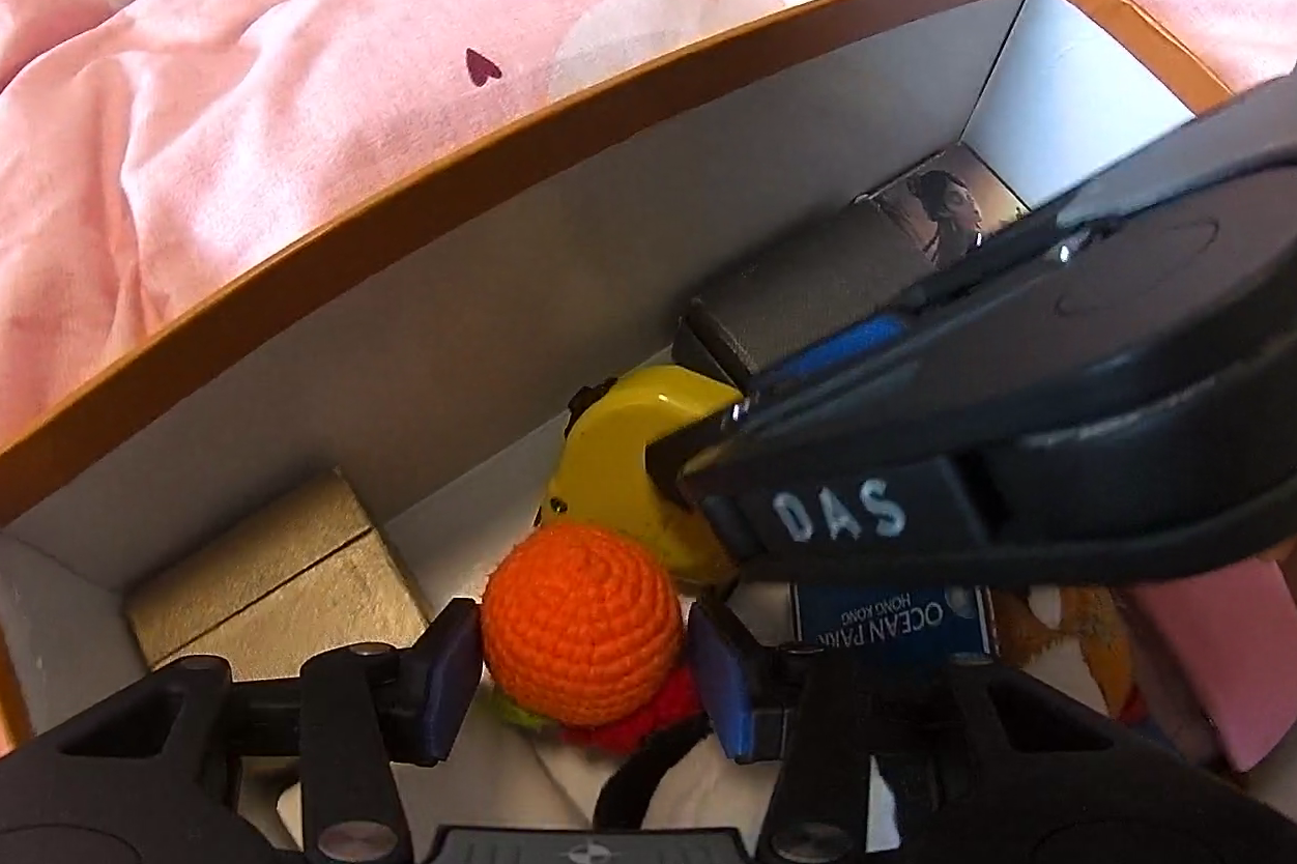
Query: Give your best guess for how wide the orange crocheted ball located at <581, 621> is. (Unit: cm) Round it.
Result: 4 centimeters.
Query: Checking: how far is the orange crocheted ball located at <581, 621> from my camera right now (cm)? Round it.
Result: 13 centimeters.
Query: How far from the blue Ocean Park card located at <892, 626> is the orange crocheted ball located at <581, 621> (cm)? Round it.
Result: 7 centimeters.
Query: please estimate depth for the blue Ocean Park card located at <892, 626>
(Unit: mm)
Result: 148 millimeters.
